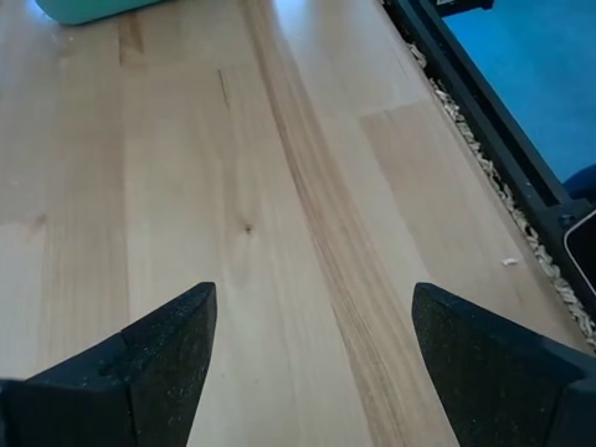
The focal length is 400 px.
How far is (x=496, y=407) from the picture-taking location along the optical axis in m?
0.073

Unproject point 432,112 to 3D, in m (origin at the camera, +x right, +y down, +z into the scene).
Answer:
(0.077, -0.064, 0.235)

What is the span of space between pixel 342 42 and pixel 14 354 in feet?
0.859

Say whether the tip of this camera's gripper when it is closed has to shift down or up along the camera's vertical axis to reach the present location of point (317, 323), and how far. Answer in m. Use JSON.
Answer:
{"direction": "down", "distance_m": 0.024}

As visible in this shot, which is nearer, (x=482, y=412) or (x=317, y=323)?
(x=482, y=412)

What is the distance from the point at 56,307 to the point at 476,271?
203 mm

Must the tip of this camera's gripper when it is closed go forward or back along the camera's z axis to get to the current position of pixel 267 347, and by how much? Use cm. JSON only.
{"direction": "forward", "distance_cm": 6.7}

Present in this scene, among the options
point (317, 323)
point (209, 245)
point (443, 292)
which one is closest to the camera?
point (443, 292)

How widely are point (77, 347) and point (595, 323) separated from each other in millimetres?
227

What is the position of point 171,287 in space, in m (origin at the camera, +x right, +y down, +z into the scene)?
(-0.062, 0.031, 0.194)

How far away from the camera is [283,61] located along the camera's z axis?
0.266 meters

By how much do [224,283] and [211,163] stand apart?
0.075 meters

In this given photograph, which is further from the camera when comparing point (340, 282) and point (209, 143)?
point (209, 143)

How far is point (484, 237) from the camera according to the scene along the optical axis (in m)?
0.194

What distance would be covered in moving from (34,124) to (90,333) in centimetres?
15.9

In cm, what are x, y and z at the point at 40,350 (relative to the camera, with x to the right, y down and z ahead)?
(-12.3, 6.1, 18.3)

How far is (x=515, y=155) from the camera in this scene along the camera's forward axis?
214 millimetres

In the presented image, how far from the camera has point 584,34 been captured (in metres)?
1.238

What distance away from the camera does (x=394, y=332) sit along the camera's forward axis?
6.92 inches

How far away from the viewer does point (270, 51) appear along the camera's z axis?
0.272 meters

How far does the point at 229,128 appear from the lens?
0.241 metres

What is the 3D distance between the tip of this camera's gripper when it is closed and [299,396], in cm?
7.6

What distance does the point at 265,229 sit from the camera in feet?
0.674

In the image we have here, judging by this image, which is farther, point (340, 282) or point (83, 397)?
point (340, 282)

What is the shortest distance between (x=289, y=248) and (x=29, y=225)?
15.0cm

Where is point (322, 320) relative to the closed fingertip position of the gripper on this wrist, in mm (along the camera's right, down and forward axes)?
(7, 23, 71)

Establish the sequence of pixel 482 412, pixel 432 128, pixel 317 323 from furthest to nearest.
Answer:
pixel 432 128 → pixel 317 323 → pixel 482 412
